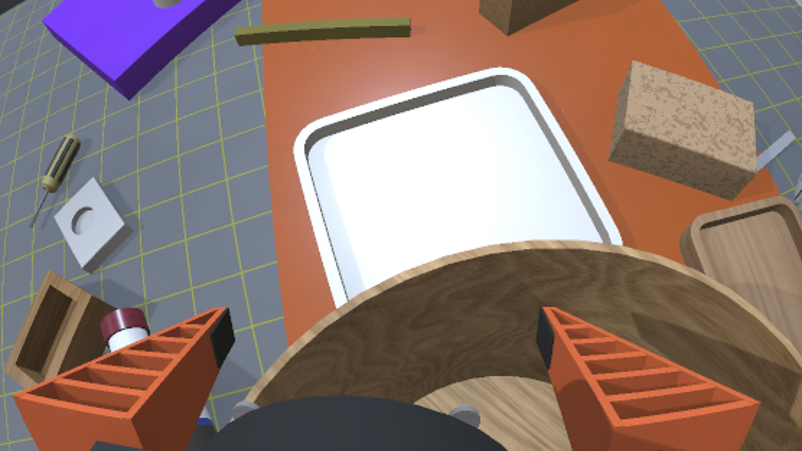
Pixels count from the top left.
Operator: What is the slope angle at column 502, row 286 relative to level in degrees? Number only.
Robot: 87
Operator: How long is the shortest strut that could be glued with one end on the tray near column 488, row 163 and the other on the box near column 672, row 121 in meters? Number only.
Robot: 0.028
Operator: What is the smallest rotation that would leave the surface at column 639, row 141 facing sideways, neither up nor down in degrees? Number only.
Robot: 1
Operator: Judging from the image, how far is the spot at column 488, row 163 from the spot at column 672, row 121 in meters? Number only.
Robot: 0.130
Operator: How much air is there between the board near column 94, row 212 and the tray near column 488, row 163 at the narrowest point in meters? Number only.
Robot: 0.136
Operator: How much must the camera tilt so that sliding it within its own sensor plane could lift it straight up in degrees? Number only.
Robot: 65
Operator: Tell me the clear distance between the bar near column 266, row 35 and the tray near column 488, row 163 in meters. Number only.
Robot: 0.069
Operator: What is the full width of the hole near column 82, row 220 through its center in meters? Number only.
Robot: 0.024
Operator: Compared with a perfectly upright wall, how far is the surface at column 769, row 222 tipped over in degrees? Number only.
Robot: 90
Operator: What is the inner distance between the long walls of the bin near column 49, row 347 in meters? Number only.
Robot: 0.032
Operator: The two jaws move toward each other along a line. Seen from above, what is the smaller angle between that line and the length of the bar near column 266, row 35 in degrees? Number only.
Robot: 3
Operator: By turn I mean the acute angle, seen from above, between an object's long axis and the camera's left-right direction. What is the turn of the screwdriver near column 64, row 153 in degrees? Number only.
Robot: 76
